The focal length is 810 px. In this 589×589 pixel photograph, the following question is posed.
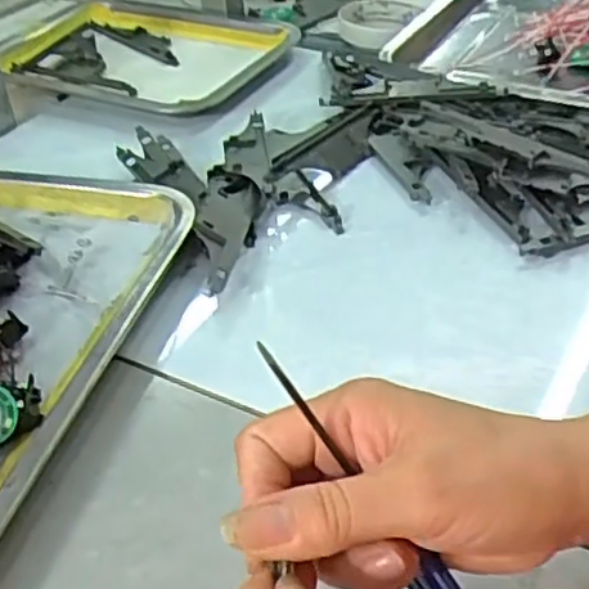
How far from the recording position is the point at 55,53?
759 mm

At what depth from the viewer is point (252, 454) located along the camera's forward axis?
0.266 metres

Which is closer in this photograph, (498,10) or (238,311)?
(238,311)

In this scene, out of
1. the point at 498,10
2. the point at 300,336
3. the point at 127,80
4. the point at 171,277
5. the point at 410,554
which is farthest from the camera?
the point at 498,10

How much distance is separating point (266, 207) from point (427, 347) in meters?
0.158

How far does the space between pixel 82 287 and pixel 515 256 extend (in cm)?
25.5

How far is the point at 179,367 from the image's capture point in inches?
16.90

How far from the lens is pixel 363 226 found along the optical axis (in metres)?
0.519

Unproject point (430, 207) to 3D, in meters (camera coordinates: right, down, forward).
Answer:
(0.087, -0.056, 0.523)

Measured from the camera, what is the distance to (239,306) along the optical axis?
46.2 cm

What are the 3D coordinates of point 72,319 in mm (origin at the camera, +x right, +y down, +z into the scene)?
(-125, 14, 461)

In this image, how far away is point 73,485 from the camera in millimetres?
374

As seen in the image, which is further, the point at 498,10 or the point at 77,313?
the point at 498,10

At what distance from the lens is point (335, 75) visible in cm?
66.6

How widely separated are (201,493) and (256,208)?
8.45 inches

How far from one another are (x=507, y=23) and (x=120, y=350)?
0.512 m

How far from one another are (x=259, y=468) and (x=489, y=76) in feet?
1.679

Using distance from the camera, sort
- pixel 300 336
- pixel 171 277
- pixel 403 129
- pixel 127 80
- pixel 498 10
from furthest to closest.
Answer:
pixel 498 10 > pixel 127 80 > pixel 403 129 > pixel 171 277 > pixel 300 336

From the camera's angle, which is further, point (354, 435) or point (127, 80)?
point (127, 80)

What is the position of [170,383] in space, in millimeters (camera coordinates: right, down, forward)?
(-64, 46, 422)

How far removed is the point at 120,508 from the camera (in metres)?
0.365

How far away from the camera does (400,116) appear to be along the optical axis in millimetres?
591

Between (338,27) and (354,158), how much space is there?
0.834 feet
